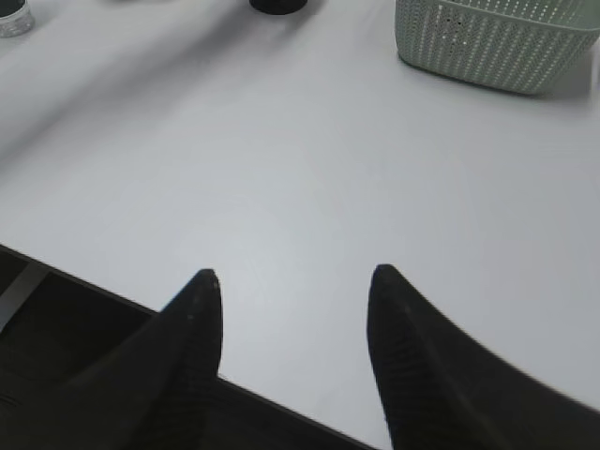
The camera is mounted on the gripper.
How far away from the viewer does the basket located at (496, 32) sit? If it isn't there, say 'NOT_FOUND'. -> 424 mm.
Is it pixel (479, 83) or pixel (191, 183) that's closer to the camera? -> Pixel (191, 183).
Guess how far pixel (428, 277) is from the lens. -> 356 mm.
